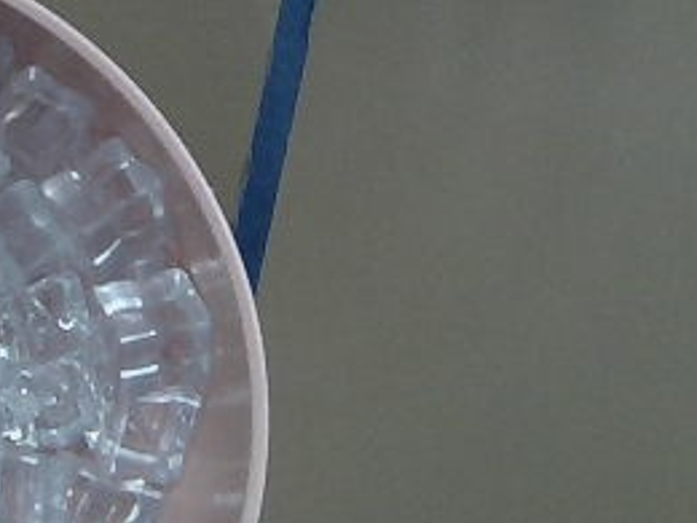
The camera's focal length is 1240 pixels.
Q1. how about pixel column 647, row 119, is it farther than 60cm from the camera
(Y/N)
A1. N

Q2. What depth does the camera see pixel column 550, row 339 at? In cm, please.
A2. Depth: 36.3cm.

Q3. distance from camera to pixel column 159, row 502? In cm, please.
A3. Pixel column 159, row 502 sits about 30.3cm away.

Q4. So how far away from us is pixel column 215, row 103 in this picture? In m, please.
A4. Around 0.338m.

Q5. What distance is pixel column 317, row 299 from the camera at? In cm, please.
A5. Looks like 35.1cm.

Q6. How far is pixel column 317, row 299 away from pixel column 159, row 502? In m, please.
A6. They're about 0.077m apart.

